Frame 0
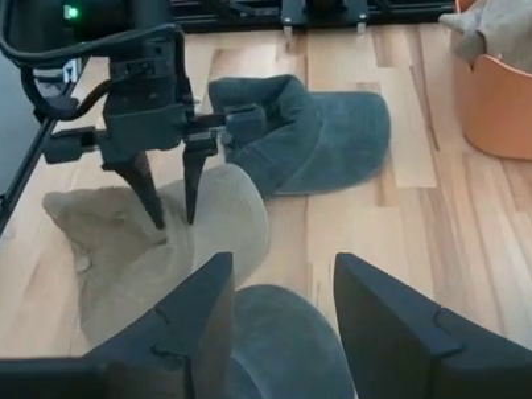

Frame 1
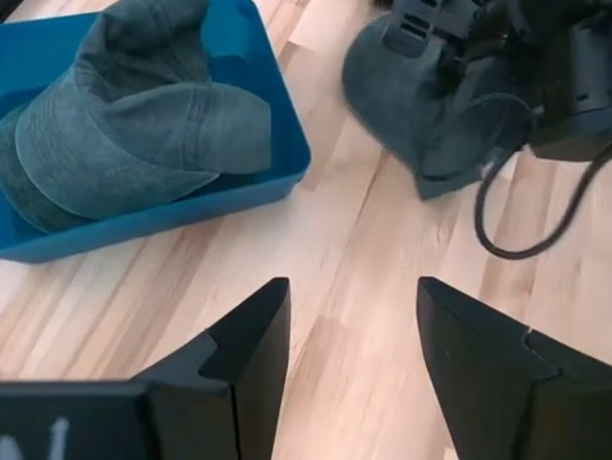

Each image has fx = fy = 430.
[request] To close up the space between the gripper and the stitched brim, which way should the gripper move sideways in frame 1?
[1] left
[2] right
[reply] 1
